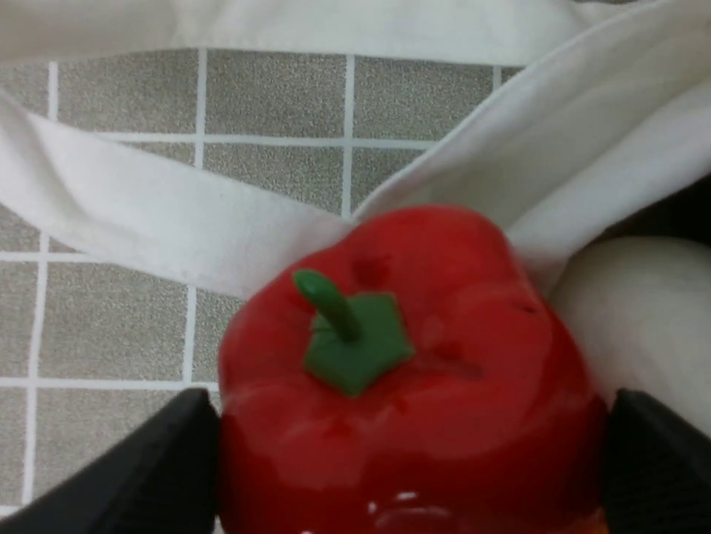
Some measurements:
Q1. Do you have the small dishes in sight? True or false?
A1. false

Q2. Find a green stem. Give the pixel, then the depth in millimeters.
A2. (341,320), 95 mm

